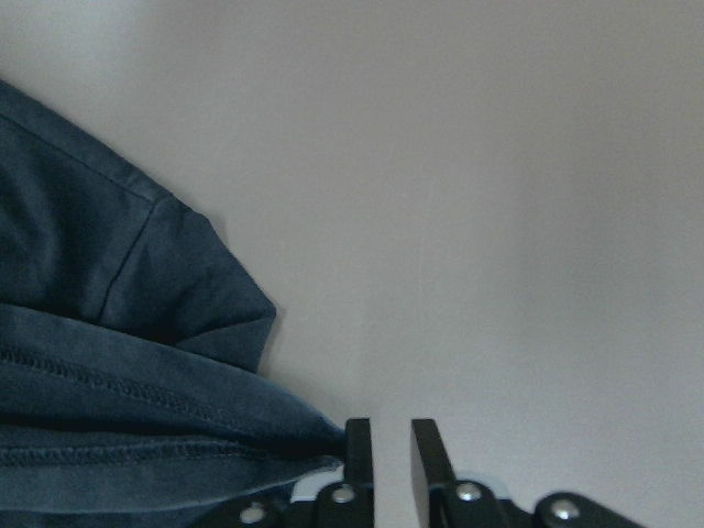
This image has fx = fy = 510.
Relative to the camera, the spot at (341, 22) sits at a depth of 0.254 m.
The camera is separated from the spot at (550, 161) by 0.272 m.
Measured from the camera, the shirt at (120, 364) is 0.188 m away.
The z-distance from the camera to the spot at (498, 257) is 0.251 m.
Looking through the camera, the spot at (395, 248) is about 0.239 m away.
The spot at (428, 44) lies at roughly 0.266 m from the camera.
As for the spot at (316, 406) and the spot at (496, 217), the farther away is the spot at (496, 217).
